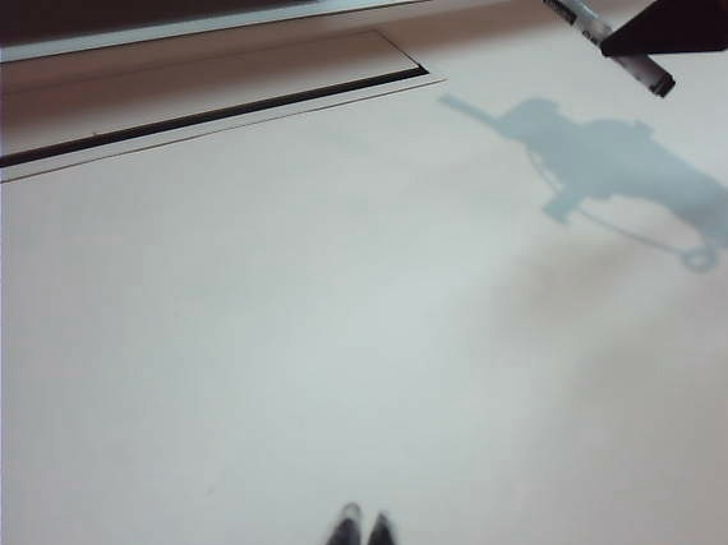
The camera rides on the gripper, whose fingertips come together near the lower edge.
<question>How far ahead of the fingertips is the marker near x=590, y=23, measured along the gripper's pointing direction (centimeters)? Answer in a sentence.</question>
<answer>Depth-wise, along the approach, the marker near x=590, y=23 lies in front of the fingers by 38.1 cm.</answer>
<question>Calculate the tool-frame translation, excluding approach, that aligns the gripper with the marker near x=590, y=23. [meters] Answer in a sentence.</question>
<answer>To line the gripper up with the marker near x=590, y=23 in its own frame, it should move 0.123 m right and 0.056 m up.</answer>
